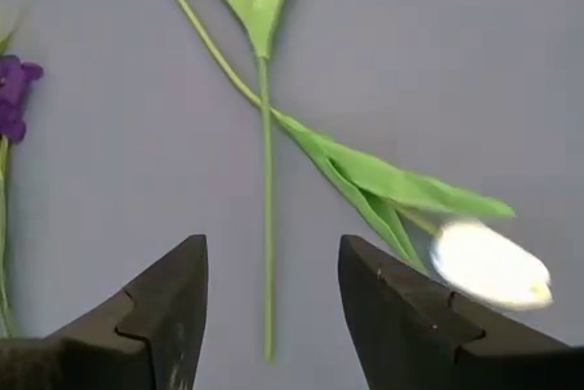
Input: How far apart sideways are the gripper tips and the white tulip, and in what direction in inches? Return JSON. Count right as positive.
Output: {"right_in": 3.7}
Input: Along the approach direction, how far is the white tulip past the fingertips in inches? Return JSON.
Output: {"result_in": 2.2}
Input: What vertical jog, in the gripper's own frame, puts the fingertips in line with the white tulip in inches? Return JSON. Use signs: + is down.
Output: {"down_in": 1.5}
